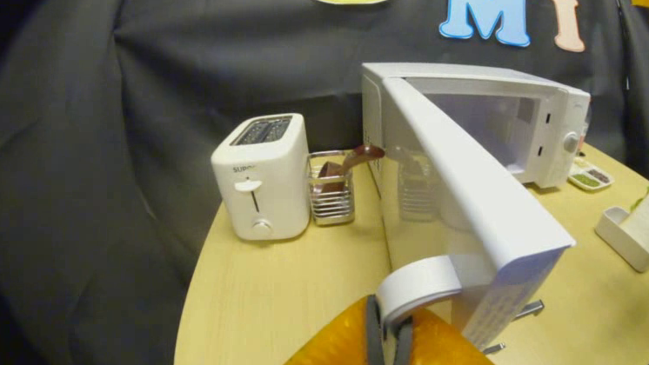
Q1. Which one is deeper in the image, the door at [478, 199] or the white toaster at [260, 175]?
A1. The white toaster.

Q2. For this image, determine the depth of the small divided dish at [589, 175]. Use cm.
A2. About 49.4 centimeters.

Q3. Identify whichever of the microwave oven at [515, 122] and the wooden table at [264, 300] lies farther from the camera.
A3. The microwave oven.

Q4. How much distance separates the camera from the point at [329, 348] (cm)?
A4. About 9.1 centimeters.

Q5. Length of the straight line joining the point at [383, 295] and the white toaster at [260, 175] (cm)?
A5. About 30.8 centimeters.

Q6. dist the door at [478, 199] to the wooden table at [264, 300] (cm)?
A6. About 34.0 centimeters.

